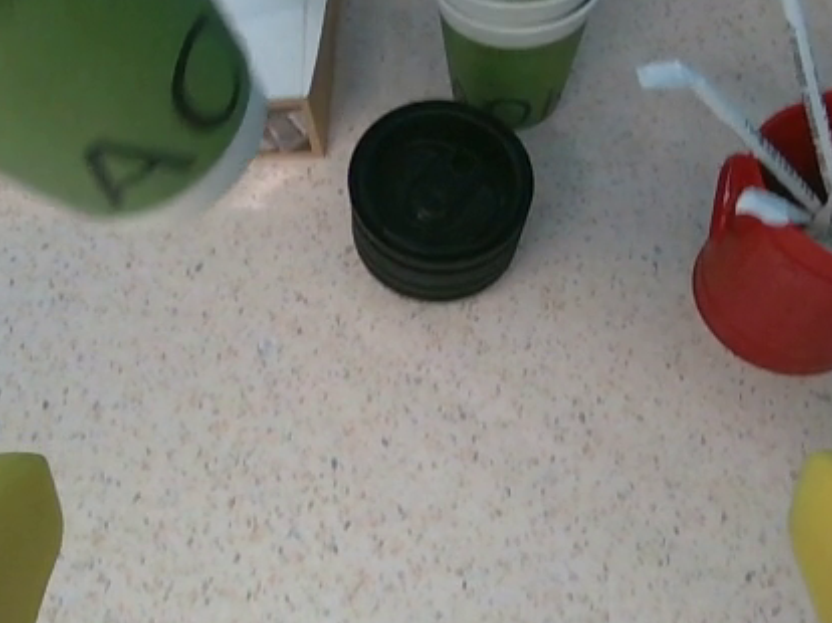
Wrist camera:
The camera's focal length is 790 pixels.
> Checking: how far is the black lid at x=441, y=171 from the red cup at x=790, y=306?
Somewhere around 17.5 cm.
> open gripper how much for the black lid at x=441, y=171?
Probably around 8.8 cm.
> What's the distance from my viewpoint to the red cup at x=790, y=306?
The camera is 34.3 cm from the red cup at x=790, y=306.
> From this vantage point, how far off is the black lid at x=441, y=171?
40.6 cm from the camera.
